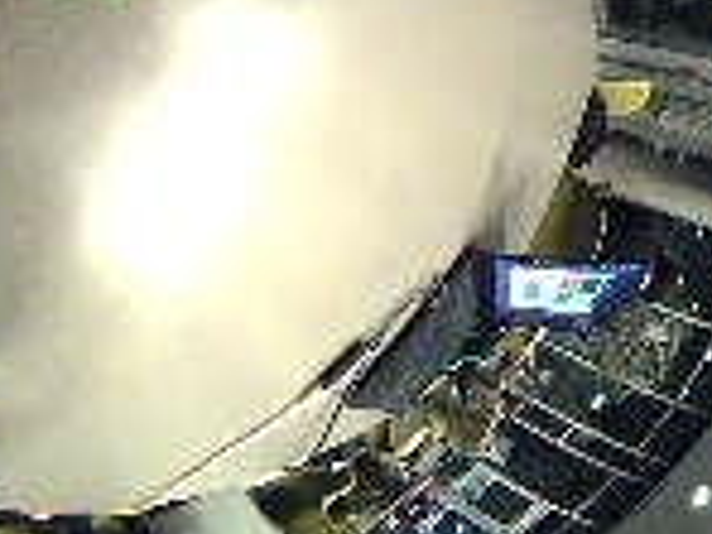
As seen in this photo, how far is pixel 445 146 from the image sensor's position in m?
0.323

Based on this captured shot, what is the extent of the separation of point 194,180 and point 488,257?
1.376ft

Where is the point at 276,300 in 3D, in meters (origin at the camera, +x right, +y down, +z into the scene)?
(-0.053, 0.025, 0.262)

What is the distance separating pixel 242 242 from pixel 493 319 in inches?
26.32

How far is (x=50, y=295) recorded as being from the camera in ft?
0.470

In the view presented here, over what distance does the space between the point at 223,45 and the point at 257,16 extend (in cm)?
2.1

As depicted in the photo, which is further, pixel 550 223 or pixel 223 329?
pixel 550 223

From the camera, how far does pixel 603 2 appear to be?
213.9 cm

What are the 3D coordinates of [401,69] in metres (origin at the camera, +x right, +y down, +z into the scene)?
(0.035, -0.127, 0.221)

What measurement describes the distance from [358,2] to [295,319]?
0.231 meters

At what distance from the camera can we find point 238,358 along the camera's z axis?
0.274 m

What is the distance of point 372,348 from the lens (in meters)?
0.430

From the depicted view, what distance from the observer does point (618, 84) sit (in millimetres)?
1646

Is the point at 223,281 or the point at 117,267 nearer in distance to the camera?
the point at 117,267

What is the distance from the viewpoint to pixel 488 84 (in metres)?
0.332

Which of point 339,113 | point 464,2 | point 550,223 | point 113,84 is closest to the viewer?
point 113,84

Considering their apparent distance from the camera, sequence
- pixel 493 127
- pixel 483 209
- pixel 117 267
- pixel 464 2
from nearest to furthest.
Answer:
1. pixel 117 267
2. pixel 464 2
3. pixel 493 127
4. pixel 483 209

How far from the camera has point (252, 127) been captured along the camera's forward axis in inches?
6.44

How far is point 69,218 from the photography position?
0.419 feet

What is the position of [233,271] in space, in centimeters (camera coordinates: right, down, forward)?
(-7.0, 0.6, 21.5)

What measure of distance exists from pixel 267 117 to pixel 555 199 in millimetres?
1111

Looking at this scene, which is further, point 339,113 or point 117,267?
point 339,113

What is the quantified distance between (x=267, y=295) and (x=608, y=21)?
3.642m
